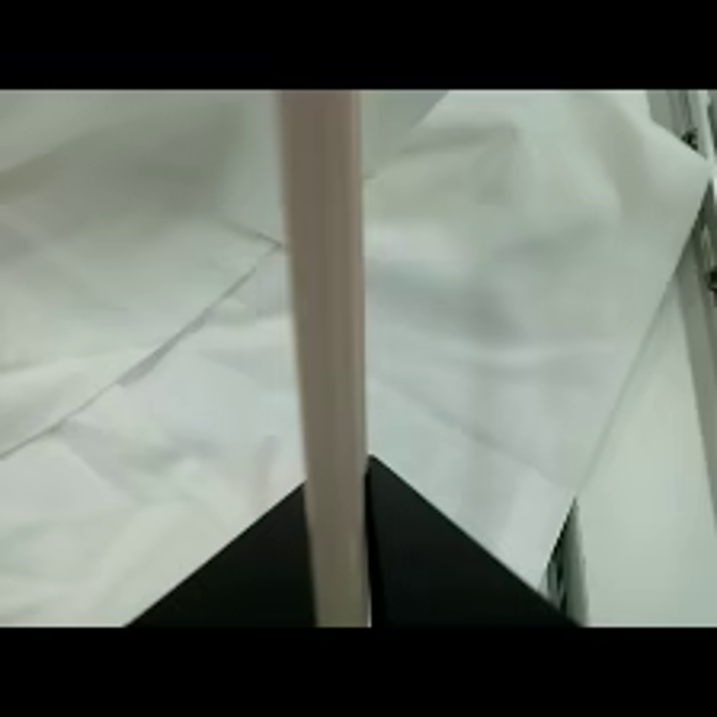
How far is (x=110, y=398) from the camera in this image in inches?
10.81

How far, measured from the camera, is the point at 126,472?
0.882 feet

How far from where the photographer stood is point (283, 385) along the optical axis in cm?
28.9

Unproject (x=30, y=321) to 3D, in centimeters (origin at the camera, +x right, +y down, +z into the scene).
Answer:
(-10.9, -1.8, 27.6)

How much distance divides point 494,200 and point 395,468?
0.124 meters

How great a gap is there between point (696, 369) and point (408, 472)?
5.39 inches

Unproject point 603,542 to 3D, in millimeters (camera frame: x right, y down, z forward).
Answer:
(104, 67, 299)

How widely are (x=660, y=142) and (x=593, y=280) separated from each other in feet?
0.245

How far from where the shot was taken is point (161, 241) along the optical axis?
0.293 m

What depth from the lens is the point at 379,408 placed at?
294 mm

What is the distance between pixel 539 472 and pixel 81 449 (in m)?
0.171

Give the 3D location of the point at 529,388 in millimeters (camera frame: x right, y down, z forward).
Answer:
(78, 7, 309)

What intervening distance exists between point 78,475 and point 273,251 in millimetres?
111

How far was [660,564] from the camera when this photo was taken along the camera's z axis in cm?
30.1

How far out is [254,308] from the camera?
0.294 metres

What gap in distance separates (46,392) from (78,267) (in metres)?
0.048

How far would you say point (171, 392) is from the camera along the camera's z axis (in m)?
0.280

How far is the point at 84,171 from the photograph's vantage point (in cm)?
29.5
